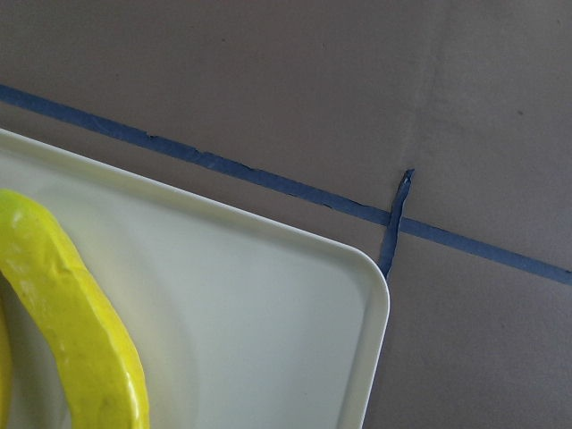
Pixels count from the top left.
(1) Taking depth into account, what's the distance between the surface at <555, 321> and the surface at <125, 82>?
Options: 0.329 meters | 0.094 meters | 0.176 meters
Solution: 0.329 meters
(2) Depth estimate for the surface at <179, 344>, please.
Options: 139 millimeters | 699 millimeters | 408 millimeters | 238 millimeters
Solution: 238 millimeters
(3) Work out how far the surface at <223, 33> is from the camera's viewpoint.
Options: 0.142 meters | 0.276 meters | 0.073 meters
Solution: 0.276 meters
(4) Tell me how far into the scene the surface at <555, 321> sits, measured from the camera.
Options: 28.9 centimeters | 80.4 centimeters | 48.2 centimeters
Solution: 28.9 centimeters
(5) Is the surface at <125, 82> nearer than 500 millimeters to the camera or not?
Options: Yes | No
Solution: Yes
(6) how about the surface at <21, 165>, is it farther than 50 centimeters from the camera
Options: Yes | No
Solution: No
